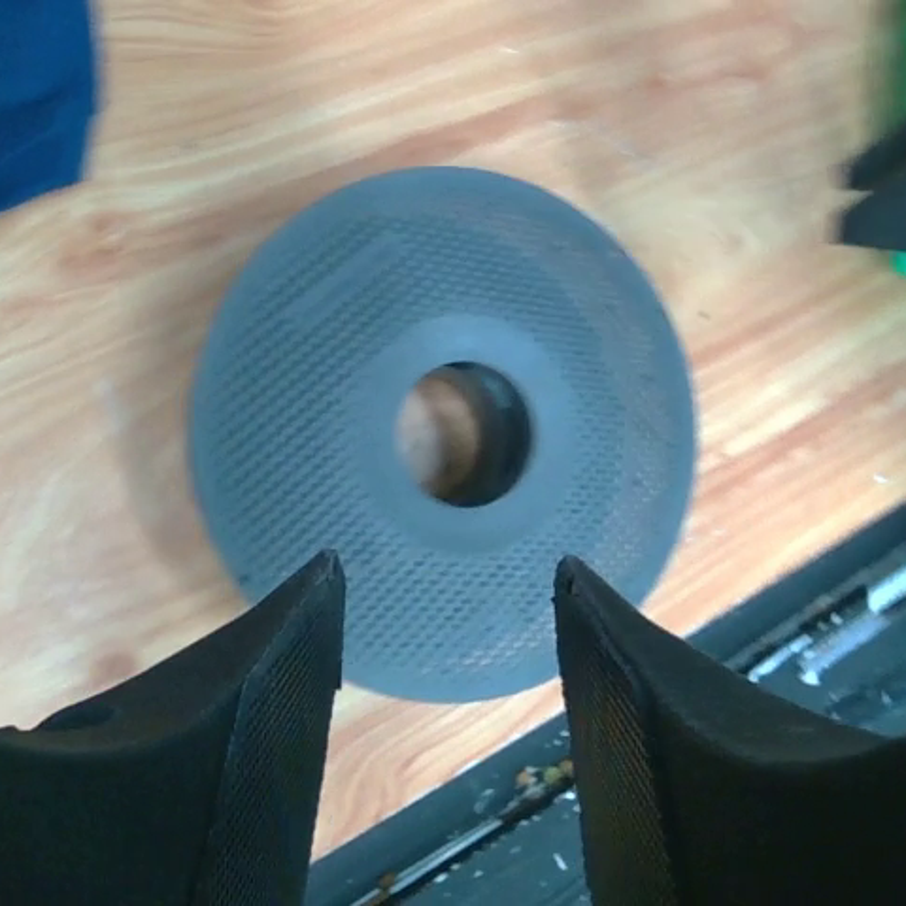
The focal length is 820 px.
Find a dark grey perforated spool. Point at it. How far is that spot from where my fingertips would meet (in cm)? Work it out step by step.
Where the fingertips would meet: pixel (446, 562), depth ~ 14.9 cm
Dark grey perforated spool: pixel (438, 268), depth ~ 30.0 cm
Forward = object depth - fingertip depth = 30.0 - 14.9 = 15.1 cm
Right of the fingertips ~ -0.4 cm
Down from the fingertips ~ -8.9 cm
Distance = sqrt(forward**2 + right**2 + down**2) = sqrt(15.1**2 + (-0.4)**2 + (-8.9)**2) = 17.5 cm
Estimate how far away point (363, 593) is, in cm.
29.0
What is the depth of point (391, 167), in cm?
36.4
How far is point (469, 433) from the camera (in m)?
0.371
